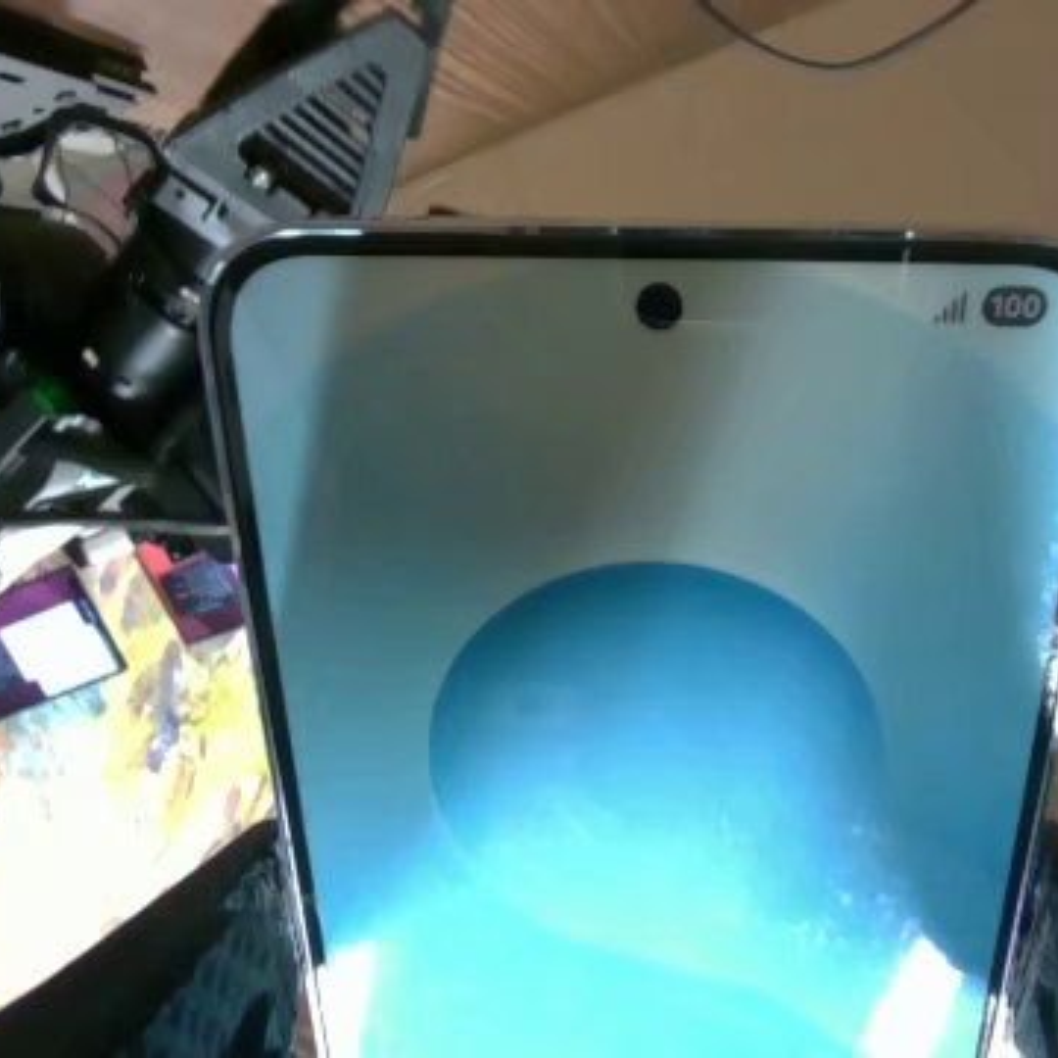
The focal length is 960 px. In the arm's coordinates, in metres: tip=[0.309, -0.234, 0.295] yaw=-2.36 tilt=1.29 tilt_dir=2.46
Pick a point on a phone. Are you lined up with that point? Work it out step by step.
Phone: pixel (668, 480)
Spot straight below the gripper: (656, 868)
Error right in the picture ≈ 0.015 m
Error up in the picture ≈ 0.013 m
Picture right, in the arm's axes = (cos(yaw), sin(yaw)) = (cos(-2.36), sin(-2.36)) = (-0.710, -0.704)
Picture up, in the arm's axes = (-sin(yaw), cos(yaw)) = (0.704, -0.710)
Move = error right * picture right + error up * picture up = 0.015 * (-0.710, -0.704) + 0.013 * (0.704, -0.710) = (-0.001, -0.020) m
Goal = tip + move = (0.309, -0.234) + (-0.001, -0.020) = (0.308, -0.254) m
Length of the move = sqrt((-0.001)^2 + (-0.020)^2) = 0.02002 m
Lined up (within 0.02 m)? 0.02002 >= 0.02, so no
